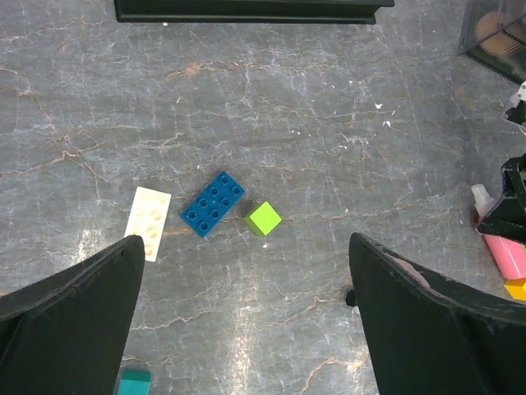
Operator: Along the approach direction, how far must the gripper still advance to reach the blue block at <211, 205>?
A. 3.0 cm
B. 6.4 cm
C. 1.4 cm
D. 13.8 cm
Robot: D
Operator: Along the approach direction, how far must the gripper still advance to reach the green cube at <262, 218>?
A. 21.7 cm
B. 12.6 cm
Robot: B
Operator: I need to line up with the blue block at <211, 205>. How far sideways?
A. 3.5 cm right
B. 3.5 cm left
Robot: B
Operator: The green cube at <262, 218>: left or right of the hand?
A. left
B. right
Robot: B
